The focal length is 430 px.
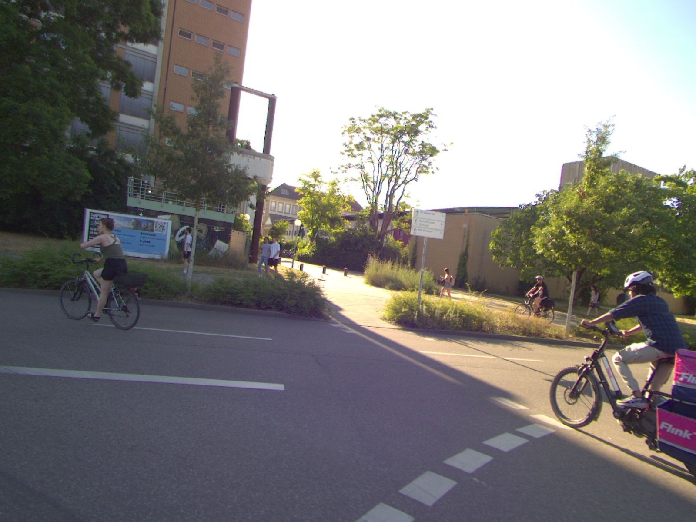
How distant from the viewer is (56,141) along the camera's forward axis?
19.8 meters

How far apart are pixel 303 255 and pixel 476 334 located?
130ft

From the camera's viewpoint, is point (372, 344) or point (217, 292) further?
point (217, 292)

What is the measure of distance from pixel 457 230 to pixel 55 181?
85.0 ft

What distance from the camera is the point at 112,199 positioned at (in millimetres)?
26695

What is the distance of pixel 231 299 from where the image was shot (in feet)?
37.1

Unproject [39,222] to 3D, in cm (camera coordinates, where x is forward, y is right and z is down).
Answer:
(2467, -1694, -200)

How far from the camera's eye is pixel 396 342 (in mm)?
9600

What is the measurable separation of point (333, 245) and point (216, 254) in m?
26.7

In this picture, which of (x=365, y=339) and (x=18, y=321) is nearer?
(x=18, y=321)

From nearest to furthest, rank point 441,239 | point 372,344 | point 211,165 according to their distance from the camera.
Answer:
point 372,344, point 211,165, point 441,239

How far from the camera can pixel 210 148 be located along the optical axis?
1100cm

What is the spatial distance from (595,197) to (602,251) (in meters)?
1.67

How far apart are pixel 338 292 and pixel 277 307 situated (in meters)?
6.75

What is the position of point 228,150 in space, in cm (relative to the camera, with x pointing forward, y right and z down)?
(1125, -304, -271)

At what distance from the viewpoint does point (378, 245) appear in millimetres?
45044

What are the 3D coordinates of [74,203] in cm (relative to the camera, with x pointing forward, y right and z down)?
(2540, -1553, -309)

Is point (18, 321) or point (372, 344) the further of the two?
point (372, 344)

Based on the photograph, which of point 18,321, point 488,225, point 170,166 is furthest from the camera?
point 488,225

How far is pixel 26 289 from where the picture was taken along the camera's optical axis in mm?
10426

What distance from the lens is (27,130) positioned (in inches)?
739

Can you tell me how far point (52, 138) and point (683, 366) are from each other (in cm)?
2314

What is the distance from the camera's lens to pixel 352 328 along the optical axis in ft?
36.0
